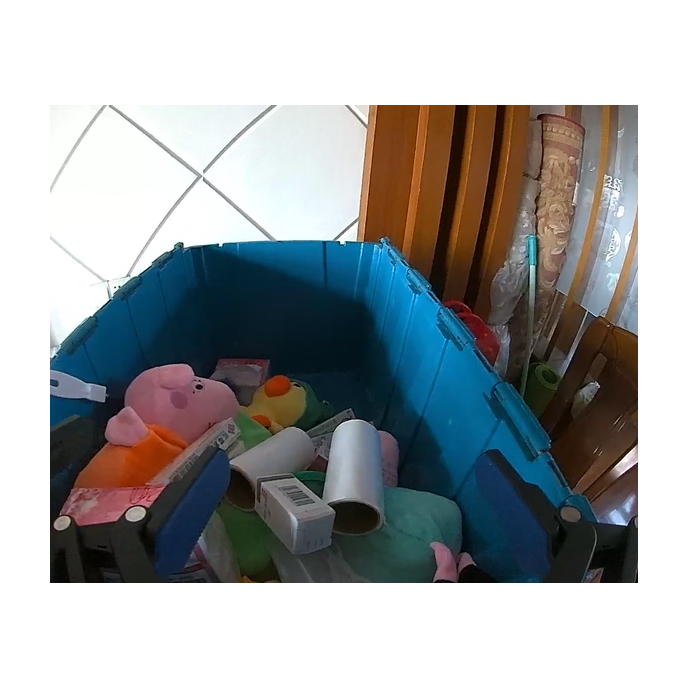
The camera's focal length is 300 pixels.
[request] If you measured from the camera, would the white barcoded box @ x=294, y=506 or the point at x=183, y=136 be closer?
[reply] Should be the white barcoded box @ x=294, y=506.
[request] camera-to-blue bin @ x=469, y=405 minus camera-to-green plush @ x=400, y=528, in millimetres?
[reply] Looks like 39 mm.
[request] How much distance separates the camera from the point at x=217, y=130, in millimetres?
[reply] 595 mm.
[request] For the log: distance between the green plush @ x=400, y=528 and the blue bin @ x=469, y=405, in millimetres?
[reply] Straight line: 109 mm.
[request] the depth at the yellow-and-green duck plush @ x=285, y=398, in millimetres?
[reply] Somewhere near 475 mm.
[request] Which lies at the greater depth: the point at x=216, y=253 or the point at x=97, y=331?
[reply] The more distant is the point at x=216, y=253.
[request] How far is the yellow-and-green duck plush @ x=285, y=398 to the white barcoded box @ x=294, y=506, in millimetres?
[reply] That's roughly 314 mm.
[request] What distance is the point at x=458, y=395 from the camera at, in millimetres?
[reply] It's about 241 mm away.
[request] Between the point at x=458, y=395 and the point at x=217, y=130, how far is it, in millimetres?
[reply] approx 824 mm
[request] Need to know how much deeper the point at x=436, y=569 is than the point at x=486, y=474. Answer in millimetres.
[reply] 62 mm behind.
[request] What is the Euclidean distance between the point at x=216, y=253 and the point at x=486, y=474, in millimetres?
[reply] Straight line: 564 mm.
